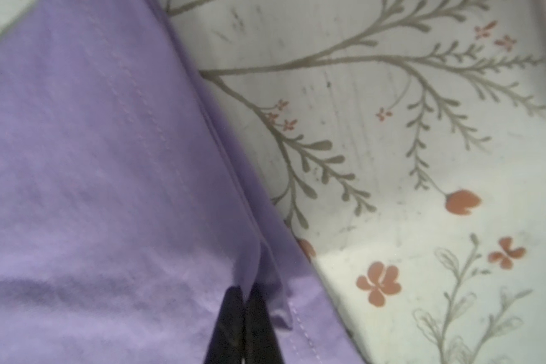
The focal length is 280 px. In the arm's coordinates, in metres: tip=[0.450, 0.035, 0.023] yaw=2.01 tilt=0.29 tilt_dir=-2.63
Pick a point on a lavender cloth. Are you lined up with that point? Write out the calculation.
Lavender cloth: at (68, 213)
Where the gripper would land: (243, 281)
Error right in the picture ≈ -0.060 m
Error up in the picture ≈ 0.027 m
Picture right, in the arm's axes = (cos(yaw), sin(yaw)) = (cos(2.01), sin(2.01)) = (-0.425, 0.905)
Picture up, in the arm's axes = (-sin(yaw), cos(yaw)) = (-0.905, -0.425)
Move = error right × picture right + error up × picture up = -0.060 × (-0.425, 0.905) + 0.027 × (-0.905, -0.425) = (0.001, -0.066) m
Target = tip + move = (0.450, 0.035) + (0.001, -0.066) = (0.451, -0.031) m
Distance to move = √(0.001² + (-0.066)²) = 0.066 m
Lined up (within 0.02 m)? 0.066 ≥ 0.02, so no
